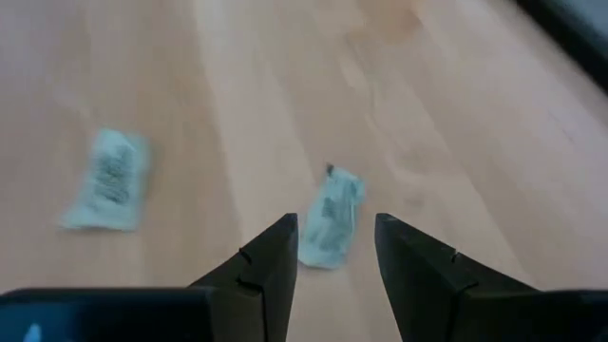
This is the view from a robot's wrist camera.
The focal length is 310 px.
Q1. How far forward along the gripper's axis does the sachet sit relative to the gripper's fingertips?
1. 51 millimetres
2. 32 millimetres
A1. 1

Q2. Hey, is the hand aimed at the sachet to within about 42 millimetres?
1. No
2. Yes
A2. 2

